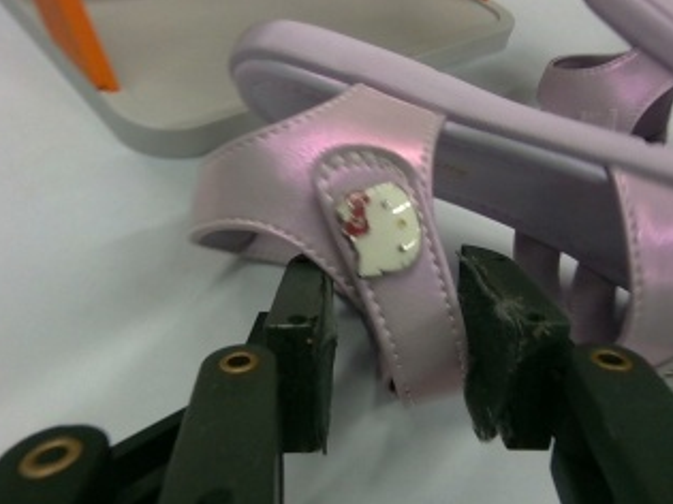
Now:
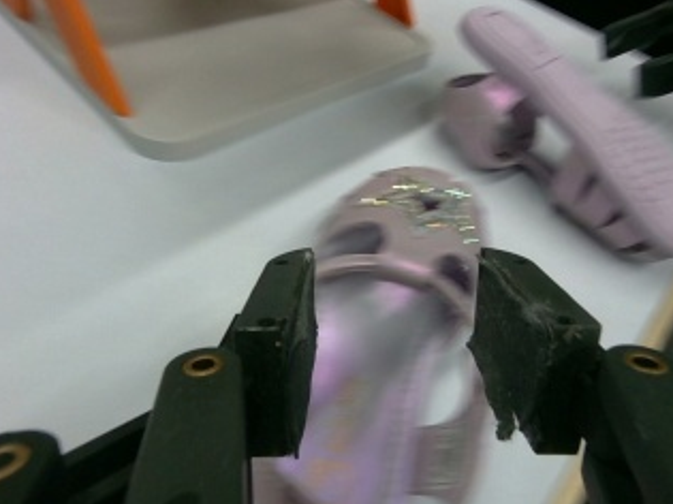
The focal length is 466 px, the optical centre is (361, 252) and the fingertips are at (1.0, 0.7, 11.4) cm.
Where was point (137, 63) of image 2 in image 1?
[127, 23]
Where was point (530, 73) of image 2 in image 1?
out of view
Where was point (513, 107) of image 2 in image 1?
[652, 100]
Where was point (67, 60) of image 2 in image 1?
[31, 13]
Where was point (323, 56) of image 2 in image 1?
[381, 26]
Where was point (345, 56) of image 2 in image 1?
[408, 27]
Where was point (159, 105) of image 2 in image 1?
[156, 78]
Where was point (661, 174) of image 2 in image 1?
out of view
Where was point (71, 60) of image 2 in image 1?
[37, 13]
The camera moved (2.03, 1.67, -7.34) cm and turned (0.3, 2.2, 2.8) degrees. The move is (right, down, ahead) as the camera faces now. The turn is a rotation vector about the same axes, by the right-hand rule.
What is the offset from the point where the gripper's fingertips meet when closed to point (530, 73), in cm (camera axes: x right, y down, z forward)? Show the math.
Same point in image 1: out of view, so can't triangulate
Estimated depth ≈ 24.8 cm
Right of the camera = (x − centre x) × depth / focal length = (530 − 361) × 24.8 / 466 = 9.0 cm
Down from the camera = (y − centre y) × depth / focal length = (73 − 252) × 24.8 / 466 = -9.5 cm
From the fingertips = (right, down, depth) − fingertips = (9.0, -9.5, 24.8) − (1.0, 0.7, 11.4) = (8.0, -10.2, 13.4) cm
If I closed now, would that point be between the fingertips? no
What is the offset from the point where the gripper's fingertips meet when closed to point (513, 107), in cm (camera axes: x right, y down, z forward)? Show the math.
Same point in image 1: (652, 100)
Lens distortion: small
Corrected for the turn = (652, 100) rotated by (-0.3, -2.2, -2.8) degrees = (620, 93)
Shift in x = 620 − 513 = 107 px
Pixels from centre = 620 − 361 = 259 px
Depth = (focal length × move right − pixels from centre × move ahead) / shift = (466 × 2.03 − 259 × (-7.34)) / 107 = (945.98 − (-1901.06)) / 107 = 2847.04 / 107 = 26.6 cm
Right of the camera = (x − centre x) × depth / focal length = (513 − 361) × 26.6 / 466 = 8.7 cm
Down from the camera = (y − centre y) × depth / focal length = (107 − 252) × 26.6 / 466 = -8.3 cm
From the fingertips = (right, down, depth) − fingertips = (8.7, -8.3, 26.6) − (1.0, 0.7, 11.4) = (7.7, -9.0, 15.2) cm
If I closed now, would that point be between the fingertips? no
